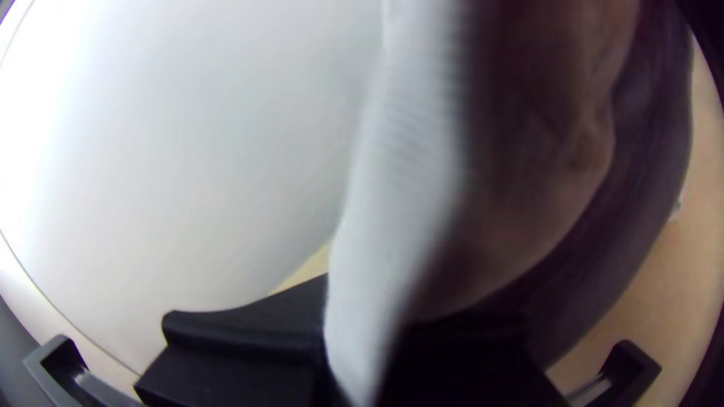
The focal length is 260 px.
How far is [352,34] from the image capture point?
427mm

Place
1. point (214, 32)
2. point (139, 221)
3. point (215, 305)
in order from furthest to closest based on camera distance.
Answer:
point (215, 305) → point (139, 221) → point (214, 32)

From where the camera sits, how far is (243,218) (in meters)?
0.487

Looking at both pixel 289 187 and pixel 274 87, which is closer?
pixel 274 87

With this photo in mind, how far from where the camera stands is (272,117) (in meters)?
0.445

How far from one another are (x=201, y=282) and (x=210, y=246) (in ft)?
0.311

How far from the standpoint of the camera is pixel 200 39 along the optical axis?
35.6cm

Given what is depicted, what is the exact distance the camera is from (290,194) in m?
0.498

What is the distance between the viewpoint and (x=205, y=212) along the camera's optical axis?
0.463 metres

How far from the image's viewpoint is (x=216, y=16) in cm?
34.7

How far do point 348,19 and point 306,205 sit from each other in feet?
1.277

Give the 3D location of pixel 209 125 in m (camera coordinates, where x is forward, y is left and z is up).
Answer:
(0.417, 0.248, 0.153)

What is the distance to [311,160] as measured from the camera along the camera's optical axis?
1.601 ft

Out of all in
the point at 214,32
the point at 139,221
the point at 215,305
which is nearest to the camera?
the point at 214,32

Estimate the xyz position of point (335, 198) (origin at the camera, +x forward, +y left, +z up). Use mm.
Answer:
(524, 17, 20)

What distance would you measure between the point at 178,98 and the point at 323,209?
1.205 ft

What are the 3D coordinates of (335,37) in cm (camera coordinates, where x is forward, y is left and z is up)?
(42.2, 1.5, 32.9)

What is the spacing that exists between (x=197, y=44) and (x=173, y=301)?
566mm

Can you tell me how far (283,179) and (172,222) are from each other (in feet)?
0.829

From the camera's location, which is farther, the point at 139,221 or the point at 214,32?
the point at 139,221

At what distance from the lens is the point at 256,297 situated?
21.41 inches

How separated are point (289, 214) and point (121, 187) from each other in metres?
0.377
